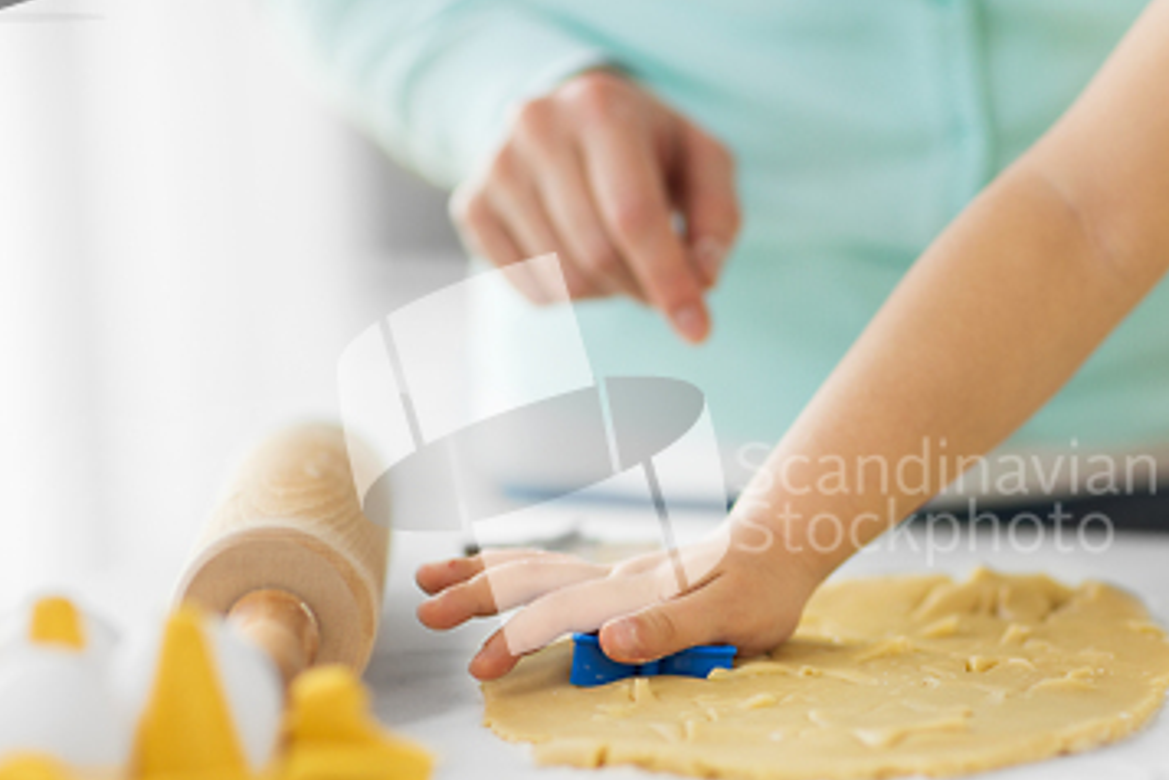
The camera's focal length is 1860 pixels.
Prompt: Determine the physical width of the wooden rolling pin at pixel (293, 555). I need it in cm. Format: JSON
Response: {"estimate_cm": 7.4}

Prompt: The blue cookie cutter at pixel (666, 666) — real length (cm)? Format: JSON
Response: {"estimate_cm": 6.2}

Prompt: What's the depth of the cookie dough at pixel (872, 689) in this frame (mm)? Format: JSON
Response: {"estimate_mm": 692}

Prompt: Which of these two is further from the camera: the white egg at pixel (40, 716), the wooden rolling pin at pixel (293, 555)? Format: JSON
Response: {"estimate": "wooden rolling pin"}

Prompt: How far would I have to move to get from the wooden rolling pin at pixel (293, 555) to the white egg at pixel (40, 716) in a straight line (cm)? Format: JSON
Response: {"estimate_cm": 17.4}

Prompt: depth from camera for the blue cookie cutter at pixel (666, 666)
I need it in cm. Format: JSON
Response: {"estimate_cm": 72.9}

